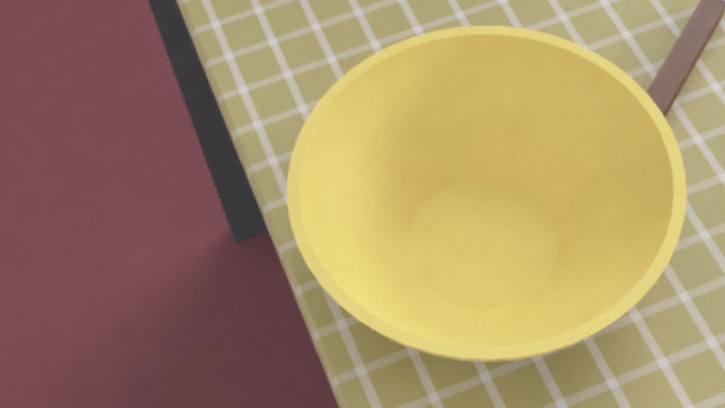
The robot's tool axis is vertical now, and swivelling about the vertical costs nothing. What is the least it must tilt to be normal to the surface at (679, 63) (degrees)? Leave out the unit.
0
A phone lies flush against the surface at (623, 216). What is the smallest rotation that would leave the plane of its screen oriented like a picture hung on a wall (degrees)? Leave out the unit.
41
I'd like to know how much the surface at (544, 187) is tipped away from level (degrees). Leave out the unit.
41
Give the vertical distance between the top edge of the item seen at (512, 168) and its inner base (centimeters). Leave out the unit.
5
